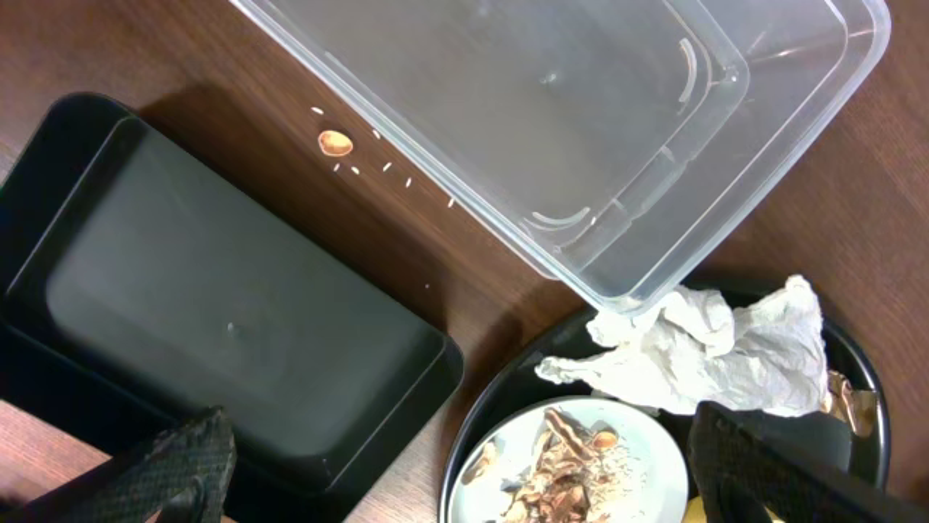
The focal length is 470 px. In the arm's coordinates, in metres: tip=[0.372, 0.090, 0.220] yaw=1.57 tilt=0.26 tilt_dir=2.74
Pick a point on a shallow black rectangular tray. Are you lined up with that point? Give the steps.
Shallow black rectangular tray: pixel (92, 392)
Going straight down, the gripper lands at: (430, 239)
Offset right in the picture ≈ -0.226 m
Offset up in the picture ≈ -0.100 m
Picture right, in the arm's axes = (cos(yaw), sin(yaw)) = (cos(1.57), sin(1.57)) = (0.001, 1.000)
Picture up, in the arm's axes = (-sin(yaw), cos(yaw)) = (-1.000, 0.001)
Move = offset right × picture right + offset up × picture up = -0.226 × (0.001, 1.000) + (-0.100) × (-1.000, 0.001) = (0.100, -0.226) m
New position = tip + move = (0.372, 0.090) + (0.100, -0.226) = (0.472, -0.136) m
Distance to move = √(0.100² + (-0.226)²) = 0.247 m
Lined up (within 0.02 m)? 0.247 ≥ 0.02, so no
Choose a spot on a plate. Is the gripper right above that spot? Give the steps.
Plate: pixel (656, 459)
Going straight down, the gripper lands at: (430, 239)
Offset right in the picture ≈ 0.172 m
Offset up in the picture ≈ -0.171 m
Picture right, in the arm's axes = (cos(yaw), sin(yaw)) = (cos(1.57), sin(1.57)) = (0.001, 1.000)
Picture up, in the arm's axes = (-sin(yaw), cos(yaw)) = (-1.000, 0.001)
Move = offset right × picture right + offset up × picture up = 0.172 × (0.001, 1.000) + (-0.171) × (-1.000, 0.001) = (0.171, 0.172) m
New position = tip + move = (0.372, 0.090) + (0.171, 0.172) = (0.543, 0.262) m
Distance to move = √(0.171² + 0.172²) = 0.243 m
Lined up (within 0.02 m)? 0.243 ≥ 0.02, so no
